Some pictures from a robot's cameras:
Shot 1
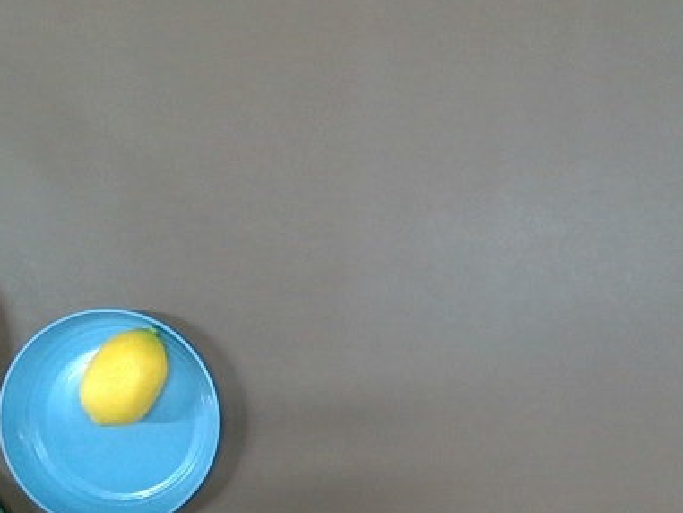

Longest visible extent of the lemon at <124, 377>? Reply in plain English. Estimated 3.5 in.
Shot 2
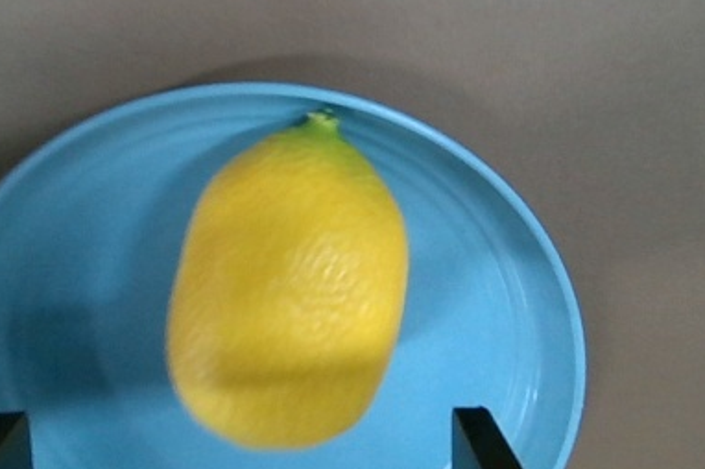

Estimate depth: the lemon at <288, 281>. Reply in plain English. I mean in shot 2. About 6.5 in.
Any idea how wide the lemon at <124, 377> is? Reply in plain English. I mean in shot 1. I'd put it at 2.4 in.
